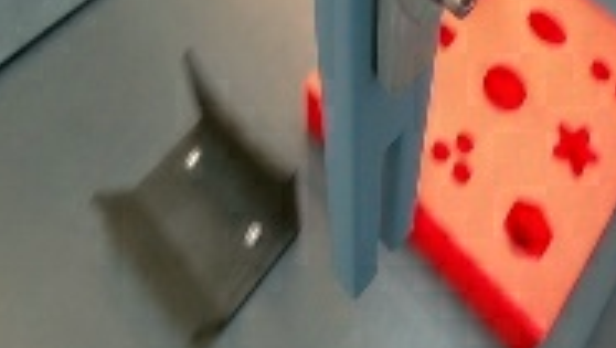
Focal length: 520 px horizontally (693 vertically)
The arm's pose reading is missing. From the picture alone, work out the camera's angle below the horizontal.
62 deg

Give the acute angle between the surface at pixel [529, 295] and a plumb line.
90 deg

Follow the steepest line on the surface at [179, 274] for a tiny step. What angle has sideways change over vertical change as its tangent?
39 deg

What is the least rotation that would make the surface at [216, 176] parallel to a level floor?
3 deg

